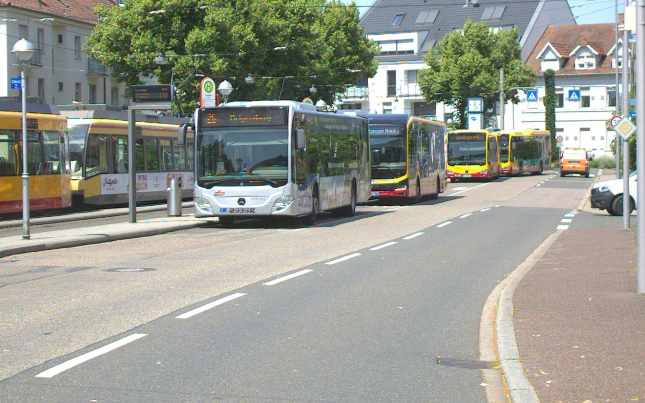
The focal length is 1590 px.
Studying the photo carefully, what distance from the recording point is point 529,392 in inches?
440

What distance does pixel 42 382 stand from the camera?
36.5 ft

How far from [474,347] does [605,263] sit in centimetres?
1102

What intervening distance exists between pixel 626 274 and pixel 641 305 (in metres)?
5.27

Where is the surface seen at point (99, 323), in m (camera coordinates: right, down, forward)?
(-2.15, 1.17, 15.32)

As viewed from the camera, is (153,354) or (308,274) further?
(308,274)

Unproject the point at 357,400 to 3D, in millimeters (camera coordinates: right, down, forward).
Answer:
(235, 1341, 10790)

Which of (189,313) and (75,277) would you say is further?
(75,277)

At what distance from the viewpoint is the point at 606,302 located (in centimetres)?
1720

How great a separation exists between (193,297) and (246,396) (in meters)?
7.72

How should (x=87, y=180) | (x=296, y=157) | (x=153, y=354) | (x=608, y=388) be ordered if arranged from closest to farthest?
1. (x=608, y=388)
2. (x=153, y=354)
3. (x=296, y=157)
4. (x=87, y=180)

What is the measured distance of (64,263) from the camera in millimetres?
24414

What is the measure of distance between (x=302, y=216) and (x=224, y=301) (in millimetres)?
20409

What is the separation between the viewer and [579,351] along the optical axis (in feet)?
44.1

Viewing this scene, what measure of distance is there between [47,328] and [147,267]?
8.57m

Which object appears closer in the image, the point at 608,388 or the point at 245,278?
the point at 608,388

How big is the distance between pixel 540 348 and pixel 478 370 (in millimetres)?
1217

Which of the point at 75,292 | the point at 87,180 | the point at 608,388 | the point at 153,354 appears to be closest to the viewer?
the point at 608,388

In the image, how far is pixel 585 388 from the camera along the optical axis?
36.8 ft

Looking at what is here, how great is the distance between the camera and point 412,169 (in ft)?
186

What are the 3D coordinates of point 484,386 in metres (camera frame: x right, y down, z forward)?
(1.18, 1.34, 11.64)

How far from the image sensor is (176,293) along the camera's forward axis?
743 inches

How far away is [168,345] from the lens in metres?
13.6
